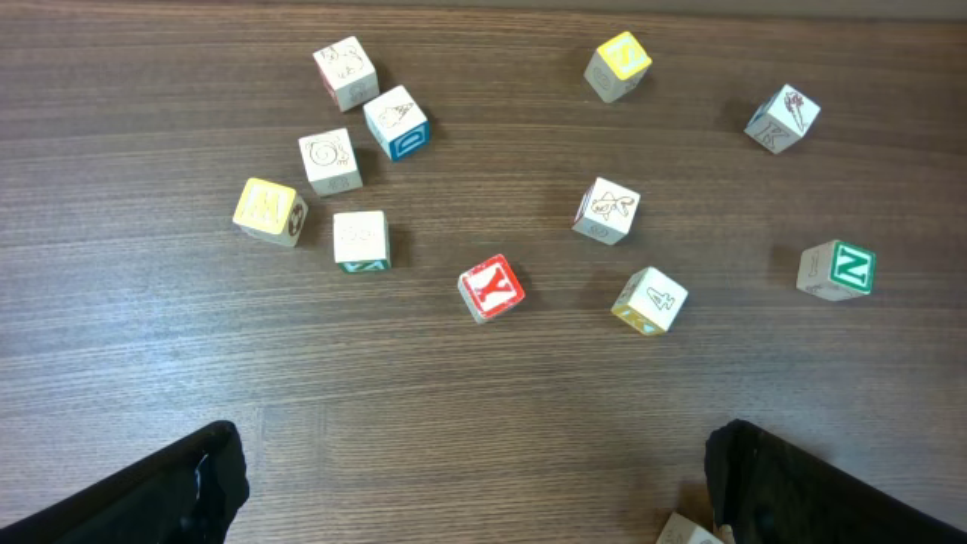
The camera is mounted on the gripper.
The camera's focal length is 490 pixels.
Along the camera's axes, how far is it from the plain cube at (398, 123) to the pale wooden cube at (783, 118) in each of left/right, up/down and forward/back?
Right by 26.2 centimeters, up by 1.3 centimeters and forward by 2.9 centimeters
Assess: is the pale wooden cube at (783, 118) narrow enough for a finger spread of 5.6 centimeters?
Yes
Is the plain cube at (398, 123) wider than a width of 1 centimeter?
Yes
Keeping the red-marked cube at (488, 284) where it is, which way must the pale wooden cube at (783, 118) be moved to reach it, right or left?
Left
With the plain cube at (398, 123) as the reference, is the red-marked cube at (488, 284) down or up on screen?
Down
